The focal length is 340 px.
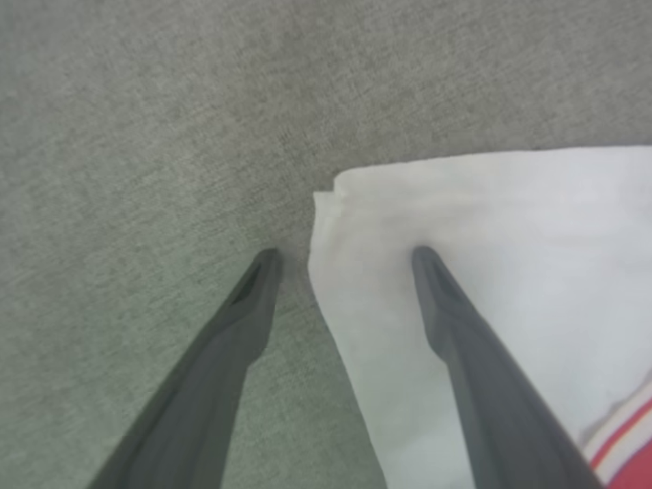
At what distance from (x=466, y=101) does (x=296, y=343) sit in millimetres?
87

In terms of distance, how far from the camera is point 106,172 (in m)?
0.099

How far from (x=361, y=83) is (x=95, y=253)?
9.1 centimetres

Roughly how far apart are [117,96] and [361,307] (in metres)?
0.093

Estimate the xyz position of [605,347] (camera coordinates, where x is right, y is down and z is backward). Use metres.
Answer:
(0.091, 0.034, -0.097)

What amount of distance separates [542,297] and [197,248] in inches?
4.11

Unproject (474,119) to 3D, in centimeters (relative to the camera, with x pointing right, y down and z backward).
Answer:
(4.3, -3.7, -9.1)

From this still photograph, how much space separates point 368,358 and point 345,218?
43 millimetres

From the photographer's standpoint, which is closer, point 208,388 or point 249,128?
point 208,388

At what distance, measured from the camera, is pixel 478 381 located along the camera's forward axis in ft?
0.206

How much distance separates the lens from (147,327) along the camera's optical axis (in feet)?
0.336

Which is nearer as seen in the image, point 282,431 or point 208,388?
point 208,388

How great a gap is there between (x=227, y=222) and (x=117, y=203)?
0.032 meters

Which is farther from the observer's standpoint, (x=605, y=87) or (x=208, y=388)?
(x=605, y=87)

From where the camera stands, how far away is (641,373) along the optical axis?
0.323ft

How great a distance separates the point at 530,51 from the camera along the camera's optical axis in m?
0.088

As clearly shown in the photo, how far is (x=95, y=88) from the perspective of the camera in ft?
0.321

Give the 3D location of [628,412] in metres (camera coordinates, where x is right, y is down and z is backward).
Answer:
(0.103, 0.058, -0.100)

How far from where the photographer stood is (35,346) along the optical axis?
4.13 inches

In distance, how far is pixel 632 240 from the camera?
93 mm

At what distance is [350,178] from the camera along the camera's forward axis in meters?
0.095
